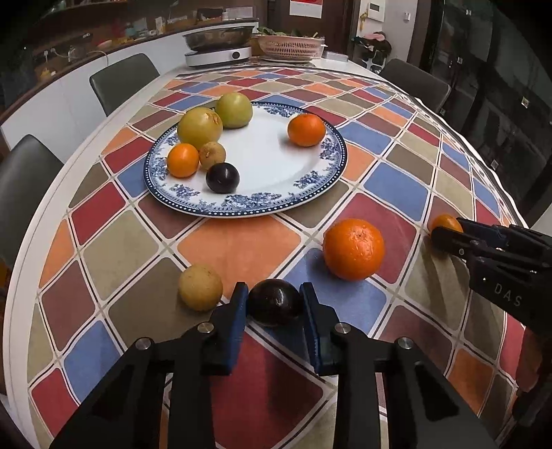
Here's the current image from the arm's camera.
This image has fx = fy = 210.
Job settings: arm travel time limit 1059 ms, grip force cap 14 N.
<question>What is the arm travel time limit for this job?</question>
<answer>1059 ms</answer>
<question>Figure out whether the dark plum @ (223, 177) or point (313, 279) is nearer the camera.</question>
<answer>Point (313, 279)</answer>
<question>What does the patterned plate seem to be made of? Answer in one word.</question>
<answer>Ceramic</answer>
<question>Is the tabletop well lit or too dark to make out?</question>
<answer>Well lit</answer>
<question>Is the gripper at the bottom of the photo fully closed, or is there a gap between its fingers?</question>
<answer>There is a gap between its fingers, with a dark round fruit there.</answer>
